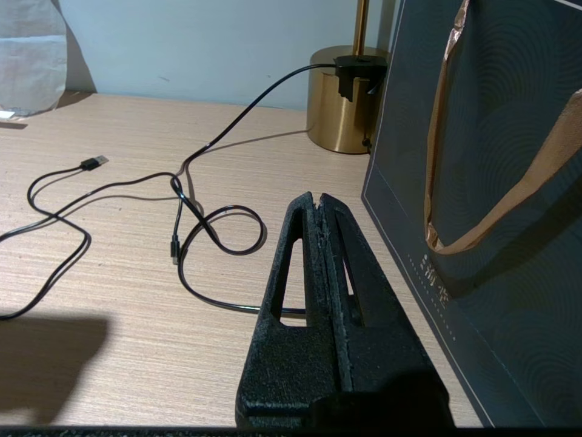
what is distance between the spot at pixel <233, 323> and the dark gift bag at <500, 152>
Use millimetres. 244 millimetres
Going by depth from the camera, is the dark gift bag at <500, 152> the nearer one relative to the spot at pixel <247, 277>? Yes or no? Yes
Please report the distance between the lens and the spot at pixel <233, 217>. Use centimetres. Roughly 45.0 centimetres from the viewpoint.
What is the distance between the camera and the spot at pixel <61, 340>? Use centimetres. Looks like 32.1 centimetres.
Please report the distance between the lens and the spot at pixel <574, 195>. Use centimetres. It's 19.7 centimetres away.
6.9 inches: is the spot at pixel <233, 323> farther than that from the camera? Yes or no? Yes
